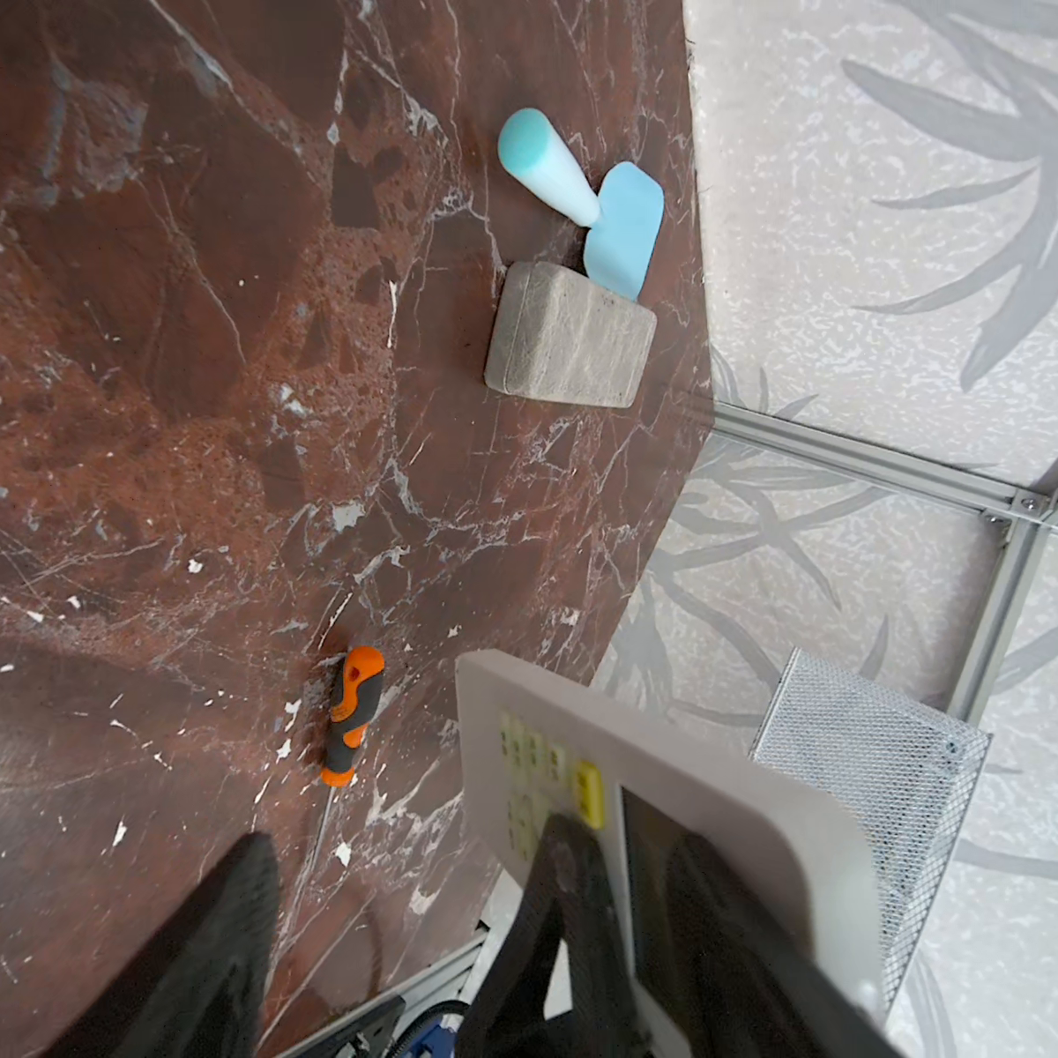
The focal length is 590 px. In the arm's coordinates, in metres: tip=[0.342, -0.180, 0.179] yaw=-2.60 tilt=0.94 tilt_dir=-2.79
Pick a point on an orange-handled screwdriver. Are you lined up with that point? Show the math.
Orange-handled screwdriver: pixel (351, 715)
Going straight down, the gripper lands at: (7, 502)
Offset right in the image: about 0.090 m
Offset up in the image: about -0.165 m
Image right, in the arm's axes = (cos(yaw), sin(yaw)) = (cos(-2.60), sin(-2.60)) = (-0.857, -0.516)
Image up, in the arm's axes = (-sin(yaw), cos(yaw)) = (0.516, -0.857)
Move = offset right * image right + offset up * image up = 0.090 * (-0.857, -0.516) + (-0.165) * (0.516, -0.857) = (-0.162, 0.095) m
New position = tip + move = (0.342, -0.180) + (-0.162, 0.095) = (0.180, -0.085) m
Distance to move = sqrt((-0.162)^2 + 0.095^2) = 0.188 m
Lined up (within 0.02 m)? 0.188 >= 0.02, so no
